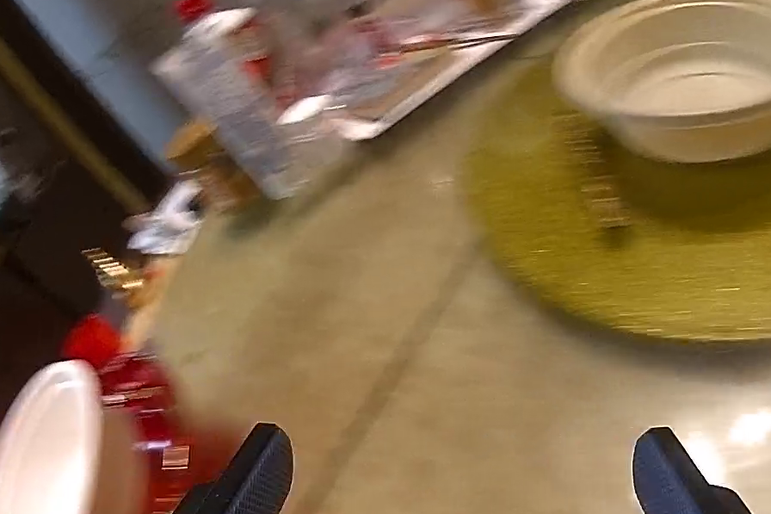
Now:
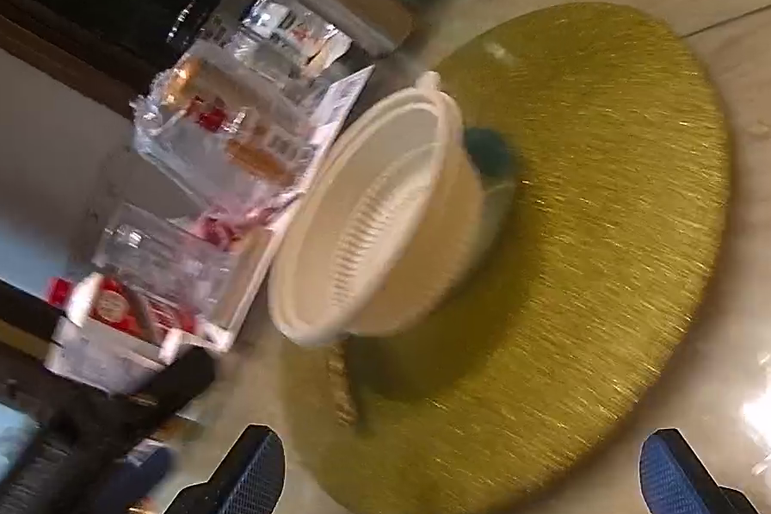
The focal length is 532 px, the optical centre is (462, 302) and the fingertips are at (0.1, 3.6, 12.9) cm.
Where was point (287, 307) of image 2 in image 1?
[588, 76]
